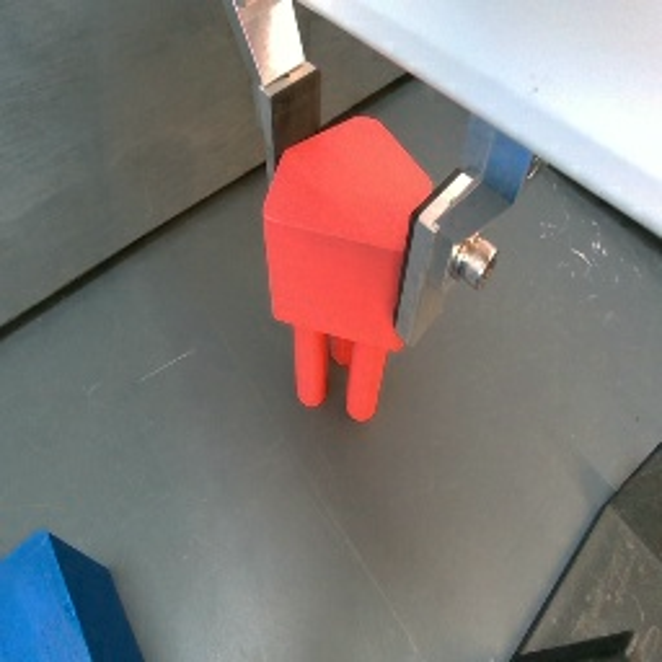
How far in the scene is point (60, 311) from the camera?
9.09 inches

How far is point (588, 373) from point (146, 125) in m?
0.278

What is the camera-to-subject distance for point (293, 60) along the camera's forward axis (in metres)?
0.143

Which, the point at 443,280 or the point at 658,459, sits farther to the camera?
the point at 658,459

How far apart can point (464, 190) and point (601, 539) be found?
14.9 cm

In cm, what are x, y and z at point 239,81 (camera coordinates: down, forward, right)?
(-12.6, 26.7, -5.6)

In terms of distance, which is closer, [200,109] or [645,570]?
[645,570]

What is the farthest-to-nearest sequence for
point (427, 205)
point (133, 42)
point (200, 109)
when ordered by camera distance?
point (200, 109), point (133, 42), point (427, 205)

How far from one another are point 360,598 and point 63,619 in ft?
0.357

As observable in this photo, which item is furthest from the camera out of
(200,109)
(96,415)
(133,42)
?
(200,109)

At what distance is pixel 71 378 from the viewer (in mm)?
213

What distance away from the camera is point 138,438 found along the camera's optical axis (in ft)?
0.656

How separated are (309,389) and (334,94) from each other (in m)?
0.195

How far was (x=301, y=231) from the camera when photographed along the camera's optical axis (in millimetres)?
134

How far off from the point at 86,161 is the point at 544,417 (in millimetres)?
273

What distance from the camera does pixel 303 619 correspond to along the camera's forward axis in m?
0.168

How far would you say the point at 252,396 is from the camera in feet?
0.694

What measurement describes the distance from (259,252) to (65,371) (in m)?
0.118

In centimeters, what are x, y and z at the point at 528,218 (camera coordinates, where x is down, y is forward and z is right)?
(-5.9, 27.5, 14.0)

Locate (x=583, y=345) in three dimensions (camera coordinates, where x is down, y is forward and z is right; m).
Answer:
(0.005, 0.231, 0.149)

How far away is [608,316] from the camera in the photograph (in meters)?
0.240

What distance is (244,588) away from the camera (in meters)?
0.172

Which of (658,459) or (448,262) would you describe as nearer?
(448,262)
